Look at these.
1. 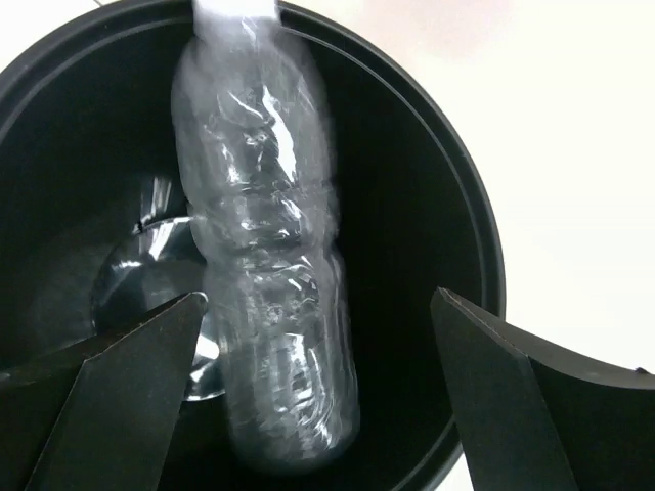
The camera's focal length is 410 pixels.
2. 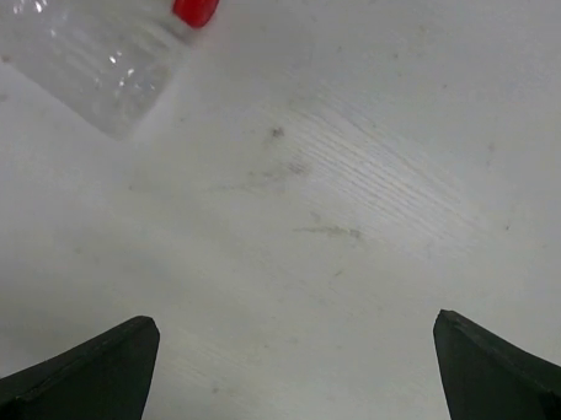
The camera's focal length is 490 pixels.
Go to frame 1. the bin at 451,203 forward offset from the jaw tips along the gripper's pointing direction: 9 cm
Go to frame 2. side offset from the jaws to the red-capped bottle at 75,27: Left 16 cm
